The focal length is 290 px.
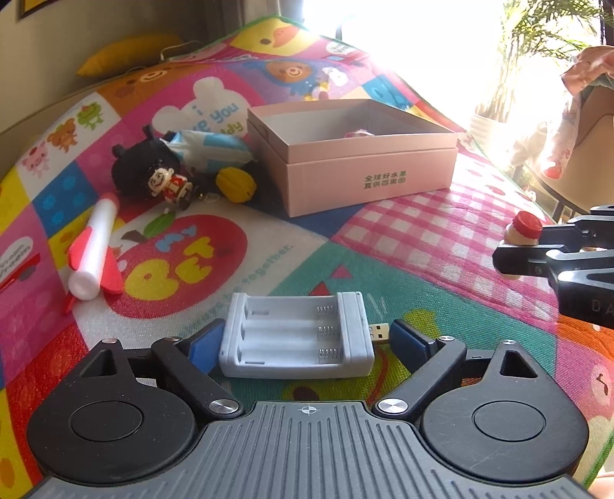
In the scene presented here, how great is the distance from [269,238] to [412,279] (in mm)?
116

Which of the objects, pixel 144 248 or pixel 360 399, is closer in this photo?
pixel 360 399

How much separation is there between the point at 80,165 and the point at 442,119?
69.7cm

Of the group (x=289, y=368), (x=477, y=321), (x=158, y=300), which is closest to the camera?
(x=289, y=368)

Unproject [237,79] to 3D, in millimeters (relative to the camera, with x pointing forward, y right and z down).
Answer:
(404, -116, -288)

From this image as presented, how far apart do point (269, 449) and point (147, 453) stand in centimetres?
2.5

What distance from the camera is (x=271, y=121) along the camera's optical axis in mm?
374

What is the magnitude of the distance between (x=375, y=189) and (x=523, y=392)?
0.780 ft

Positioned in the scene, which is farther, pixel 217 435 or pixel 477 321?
pixel 477 321

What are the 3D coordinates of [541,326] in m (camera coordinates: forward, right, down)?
(0.149, 0.165, 0.052)

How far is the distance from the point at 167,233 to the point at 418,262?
22.0cm

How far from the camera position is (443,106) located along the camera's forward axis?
1.789 metres

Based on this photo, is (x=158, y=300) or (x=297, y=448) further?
(x=158, y=300)

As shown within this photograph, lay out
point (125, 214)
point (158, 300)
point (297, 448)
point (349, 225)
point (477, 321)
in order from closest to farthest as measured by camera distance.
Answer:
point (297, 448), point (477, 321), point (158, 300), point (349, 225), point (125, 214)

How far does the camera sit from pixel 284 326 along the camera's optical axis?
144mm

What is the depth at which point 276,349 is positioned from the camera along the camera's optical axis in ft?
0.439

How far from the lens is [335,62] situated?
0.491 m

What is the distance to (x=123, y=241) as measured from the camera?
0.240 meters

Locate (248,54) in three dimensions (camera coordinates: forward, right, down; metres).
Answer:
(0.558, -0.141, -0.476)

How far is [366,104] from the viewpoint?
0.405 metres

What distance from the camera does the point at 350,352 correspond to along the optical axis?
0.124 m

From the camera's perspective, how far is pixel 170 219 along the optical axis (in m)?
0.266

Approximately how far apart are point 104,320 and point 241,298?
0.373ft
